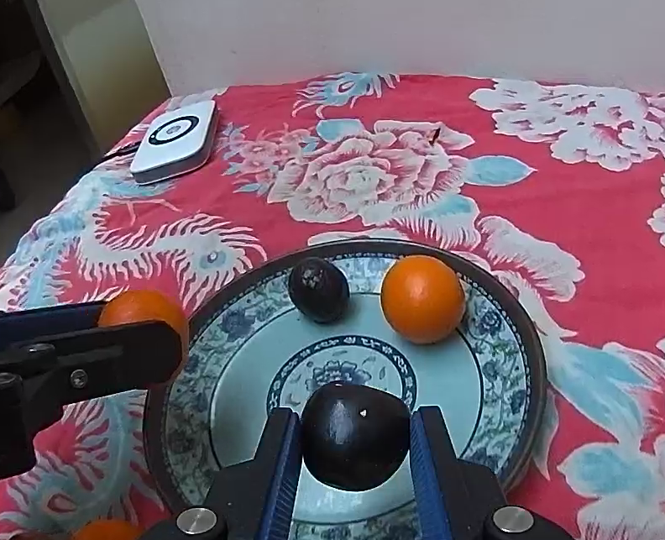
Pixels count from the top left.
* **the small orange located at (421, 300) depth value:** 0.183m
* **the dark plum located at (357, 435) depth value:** 0.115m
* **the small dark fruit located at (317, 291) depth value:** 0.206m
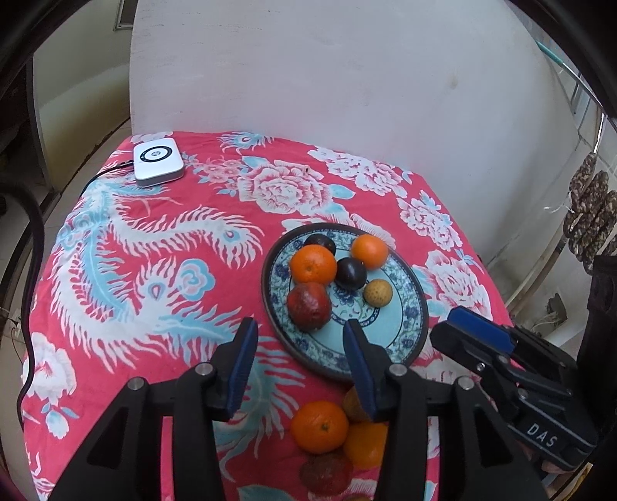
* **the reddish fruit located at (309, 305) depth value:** 0.145m
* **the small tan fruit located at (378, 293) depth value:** 0.177m
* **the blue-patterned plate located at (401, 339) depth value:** 0.174m
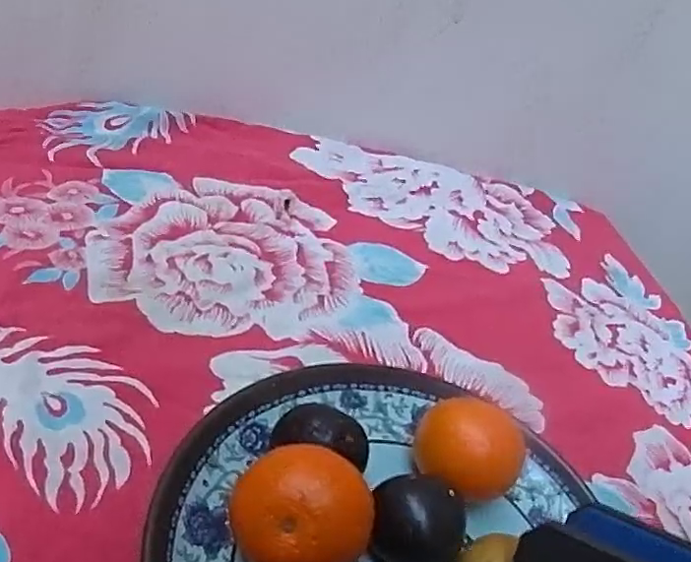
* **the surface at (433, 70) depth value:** 0.357m
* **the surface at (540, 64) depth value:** 0.368m
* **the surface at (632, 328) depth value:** 0.325m
